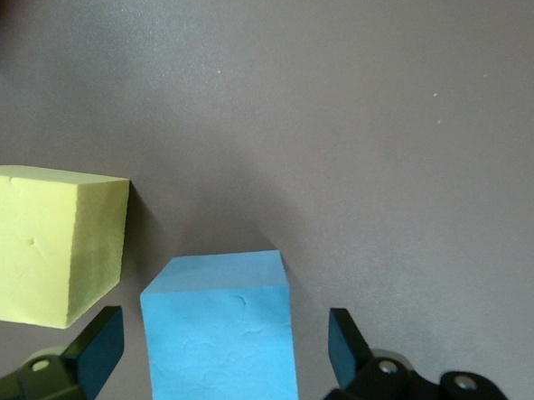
(1) On a centred gripper, which side is a bumper pad against the yellow block located at [41, 231] least needed, right or left?
[A] left
[B] right
Solution: [B]
(2) Once the picture is rotated 180 degrees, which would have the larger top-origin y pixel value, the light blue block located at [218, 311] or the yellow block located at [41, 231]?
[A] the yellow block
[B] the light blue block
Solution: [A]
(3) If every pixel's x is replaced by image width minus x, does the light blue block located at [218, 311] then sit to the left or right of the yellow block located at [41, 231]?
[A] right
[B] left
Solution: [B]
(4) When handing tools across in bottom-to-top image order, which of the light blue block located at [218, 311] or the yellow block located at [41, 231] passes over last?
[A] the light blue block
[B] the yellow block
Solution: [B]
